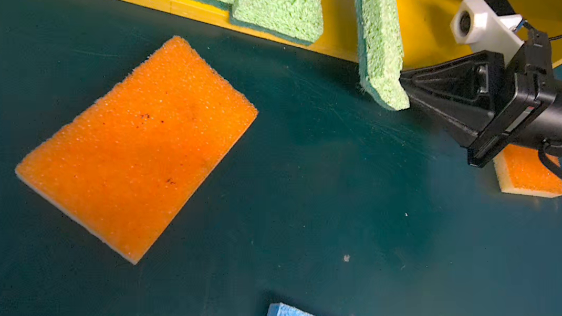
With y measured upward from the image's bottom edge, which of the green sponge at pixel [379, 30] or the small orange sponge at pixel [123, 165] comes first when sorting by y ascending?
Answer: the small orange sponge
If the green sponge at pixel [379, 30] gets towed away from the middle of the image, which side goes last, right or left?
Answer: left
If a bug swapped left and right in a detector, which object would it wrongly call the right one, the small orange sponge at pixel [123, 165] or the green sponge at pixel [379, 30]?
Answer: the small orange sponge
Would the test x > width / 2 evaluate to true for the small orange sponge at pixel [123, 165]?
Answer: no
